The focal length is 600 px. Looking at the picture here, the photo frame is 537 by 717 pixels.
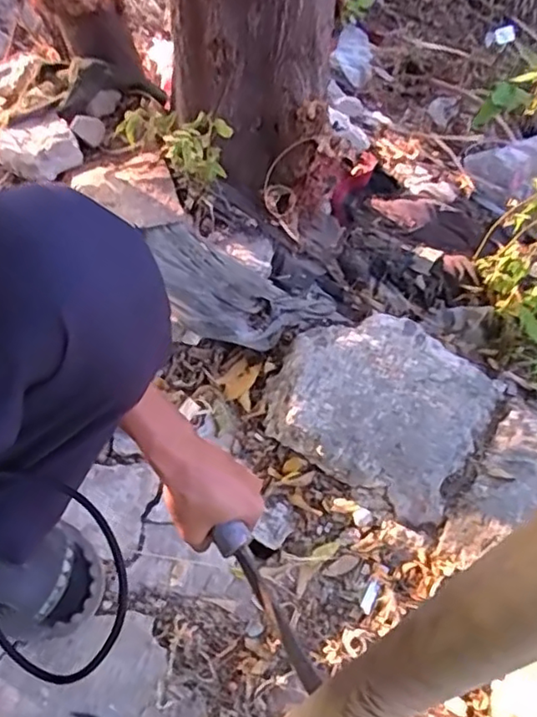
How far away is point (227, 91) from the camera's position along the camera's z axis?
830 millimetres

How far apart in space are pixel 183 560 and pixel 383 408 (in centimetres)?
31.3

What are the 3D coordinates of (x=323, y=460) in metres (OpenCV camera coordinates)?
(0.071, 0.133, 0.769)

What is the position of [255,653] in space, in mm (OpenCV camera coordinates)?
(-15, 346, 676)

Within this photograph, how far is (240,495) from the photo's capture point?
55.2cm

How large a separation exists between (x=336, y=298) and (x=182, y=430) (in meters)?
0.45

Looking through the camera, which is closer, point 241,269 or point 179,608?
point 179,608

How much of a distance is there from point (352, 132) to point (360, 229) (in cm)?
63.7

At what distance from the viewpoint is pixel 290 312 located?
849mm

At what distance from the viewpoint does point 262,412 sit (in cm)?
80.7

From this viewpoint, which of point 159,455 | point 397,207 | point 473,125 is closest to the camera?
point 159,455

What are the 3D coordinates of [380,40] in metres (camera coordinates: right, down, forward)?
(0.397, -1.115, 2.264)

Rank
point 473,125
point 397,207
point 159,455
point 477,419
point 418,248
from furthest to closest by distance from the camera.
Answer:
point 473,125, point 397,207, point 418,248, point 477,419, point 159,455

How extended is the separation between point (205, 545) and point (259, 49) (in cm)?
60.0

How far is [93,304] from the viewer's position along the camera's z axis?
294 millimetres

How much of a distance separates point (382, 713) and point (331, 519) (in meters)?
0.40

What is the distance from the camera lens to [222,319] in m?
0.79

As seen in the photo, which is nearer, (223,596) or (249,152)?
(223,596)

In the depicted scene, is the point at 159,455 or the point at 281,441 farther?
the point at 281,441

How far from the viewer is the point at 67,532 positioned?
685 millimetres

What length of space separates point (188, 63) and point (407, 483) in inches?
24.21

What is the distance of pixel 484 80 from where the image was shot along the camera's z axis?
7.038 feet

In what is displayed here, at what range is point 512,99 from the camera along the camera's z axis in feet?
2.63
